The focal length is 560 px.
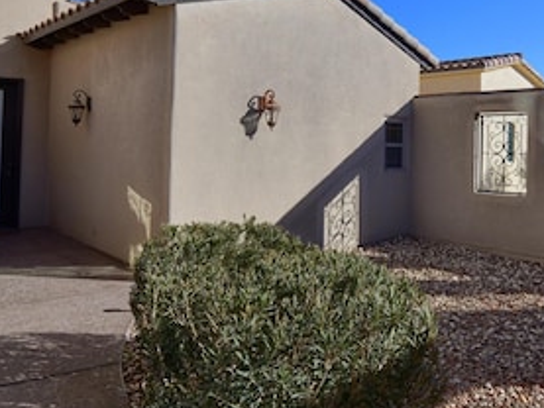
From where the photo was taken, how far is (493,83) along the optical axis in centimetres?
1882

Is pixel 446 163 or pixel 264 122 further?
pixel 446 163

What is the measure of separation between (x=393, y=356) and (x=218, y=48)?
664 centimetres

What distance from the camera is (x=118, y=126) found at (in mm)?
9591

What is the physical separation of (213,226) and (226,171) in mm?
3251

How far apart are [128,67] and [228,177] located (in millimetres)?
2454

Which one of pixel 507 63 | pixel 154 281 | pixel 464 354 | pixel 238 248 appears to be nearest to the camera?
pixel 154 281

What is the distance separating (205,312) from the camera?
305 cm

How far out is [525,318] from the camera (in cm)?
662

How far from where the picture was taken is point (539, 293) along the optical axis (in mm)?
7679

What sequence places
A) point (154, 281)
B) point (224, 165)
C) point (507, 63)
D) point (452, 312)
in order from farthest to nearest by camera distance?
1. point (507, 63)
2. point (224, 165)
3. point (452, 312)
4. point (154, 281)

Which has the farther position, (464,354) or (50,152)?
(50,152)

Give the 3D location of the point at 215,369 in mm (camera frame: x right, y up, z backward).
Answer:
(-234, -741, -2730)

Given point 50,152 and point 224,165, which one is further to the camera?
point 50,152

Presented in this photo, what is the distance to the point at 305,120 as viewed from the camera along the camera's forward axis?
9.69 m

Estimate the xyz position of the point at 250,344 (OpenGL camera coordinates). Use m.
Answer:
(-0.08, -0.64, -2.74)

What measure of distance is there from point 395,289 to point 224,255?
5.10ft

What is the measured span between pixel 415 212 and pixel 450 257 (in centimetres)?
187

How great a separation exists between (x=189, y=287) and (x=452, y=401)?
2.55 meters

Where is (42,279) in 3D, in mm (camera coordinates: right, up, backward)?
(-3081, -983, -8498)

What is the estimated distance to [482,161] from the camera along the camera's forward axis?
10408 mm

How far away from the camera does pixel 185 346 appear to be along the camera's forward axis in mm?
3035

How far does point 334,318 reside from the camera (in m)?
2.79
